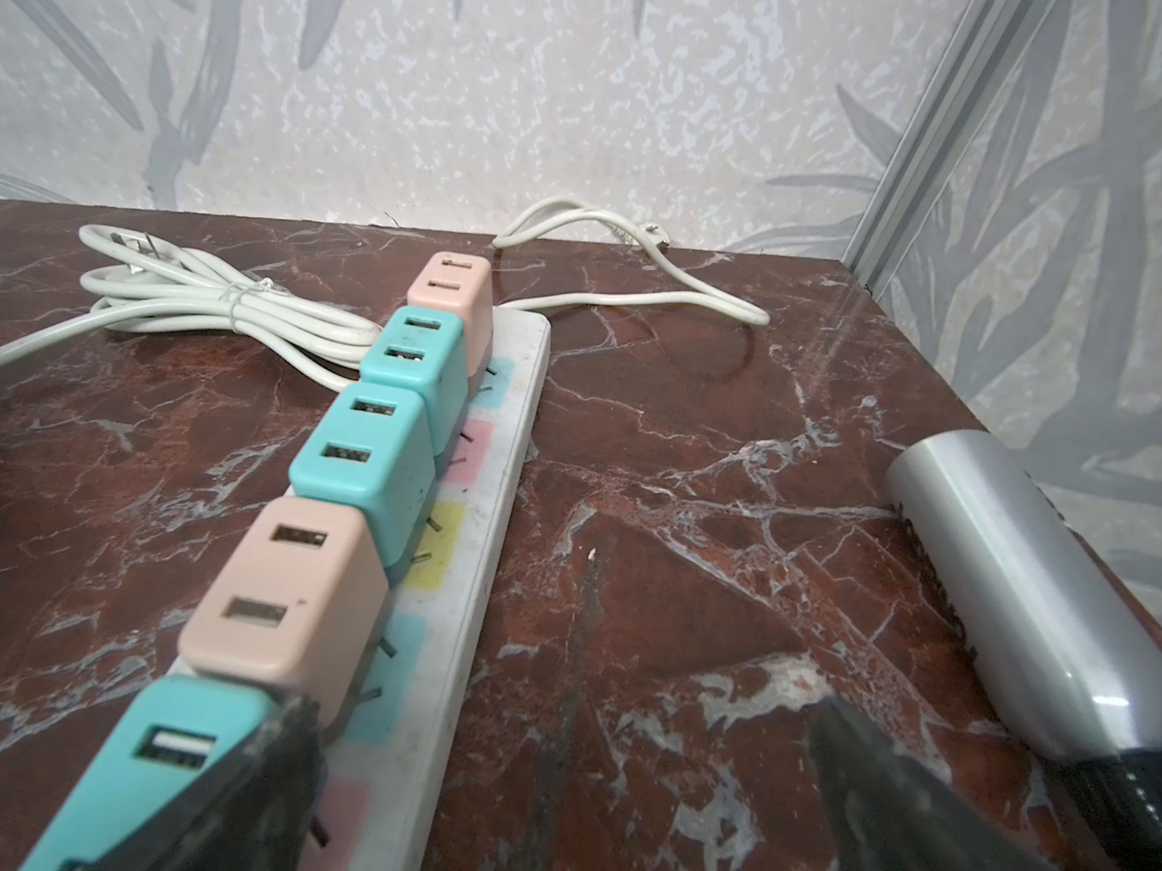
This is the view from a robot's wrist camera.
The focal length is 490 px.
[request] If the teal USB charger plug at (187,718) were pushed sideways until it fit snugly against the silver cylinder at (1088,694), which way would it travel in the photo, right or left?
[reply] right
[request] Which word wrongly describes where the silver cylinder at (1088,694) is relative to the teal USB charger plug, left or right?
[reply] left
[request] Would `dist(the teal USB charger plug) > dist(the silver cylinder at (1088,694))` evaluate to true, with dist measured from the camera?
[reply] no
